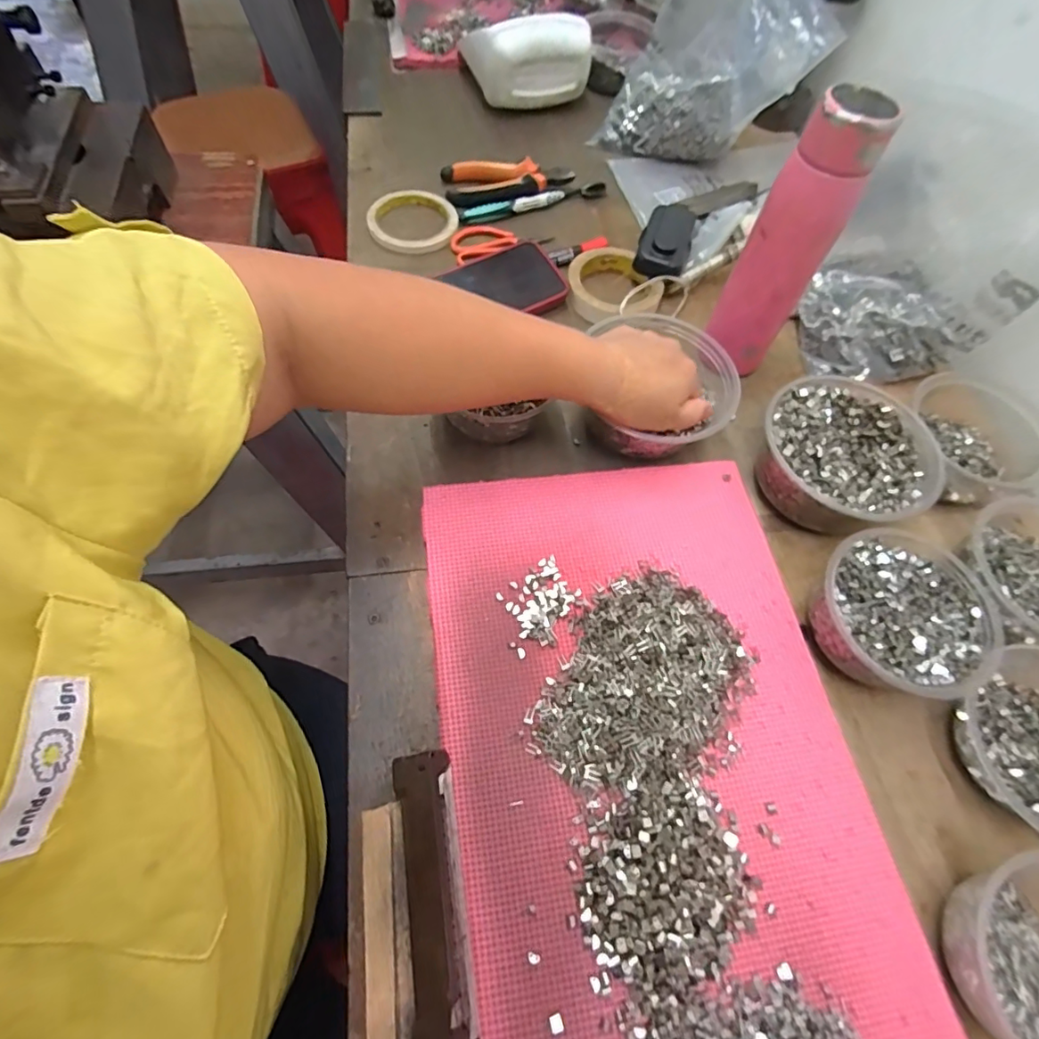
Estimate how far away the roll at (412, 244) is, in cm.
59.8
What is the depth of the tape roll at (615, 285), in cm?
56.1
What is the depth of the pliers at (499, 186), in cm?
63.0
